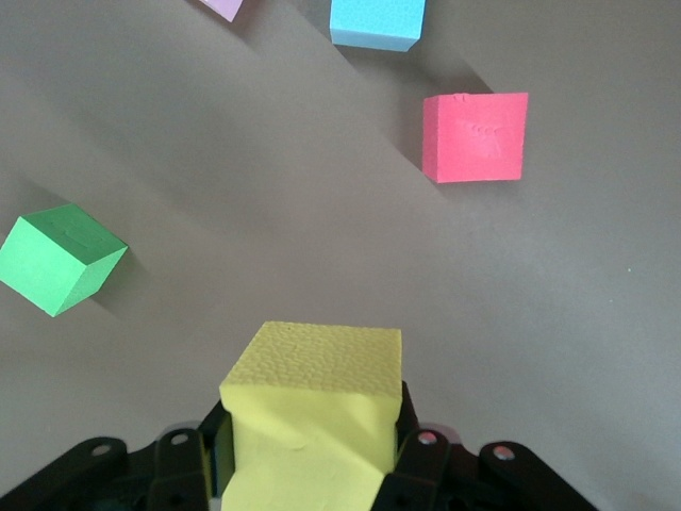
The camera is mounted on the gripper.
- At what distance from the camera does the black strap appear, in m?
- This image doesn't seem to have a black strap in it.
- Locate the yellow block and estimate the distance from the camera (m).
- x=314, y=409, 0.127 m
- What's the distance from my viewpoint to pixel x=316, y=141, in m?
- Pixel x=316, y=141 sits 0.349 m from the camera.
